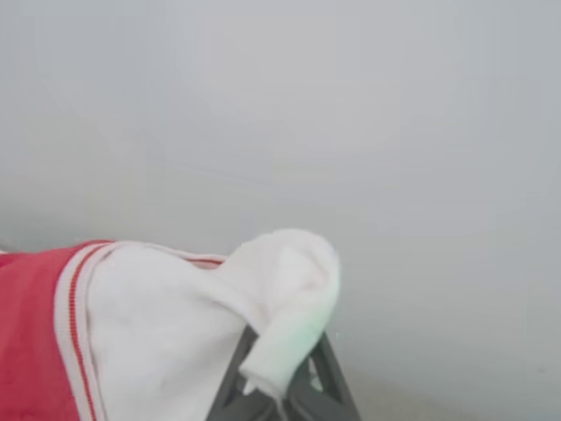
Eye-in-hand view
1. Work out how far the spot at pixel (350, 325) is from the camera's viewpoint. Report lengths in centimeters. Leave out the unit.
64.2
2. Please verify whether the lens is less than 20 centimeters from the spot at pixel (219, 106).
no
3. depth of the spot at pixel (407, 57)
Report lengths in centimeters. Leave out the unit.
43.9
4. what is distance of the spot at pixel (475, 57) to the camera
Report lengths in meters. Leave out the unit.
0.420
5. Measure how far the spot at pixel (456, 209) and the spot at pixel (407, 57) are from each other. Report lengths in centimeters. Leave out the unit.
15.9
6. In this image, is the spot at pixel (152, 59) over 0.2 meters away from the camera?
yes
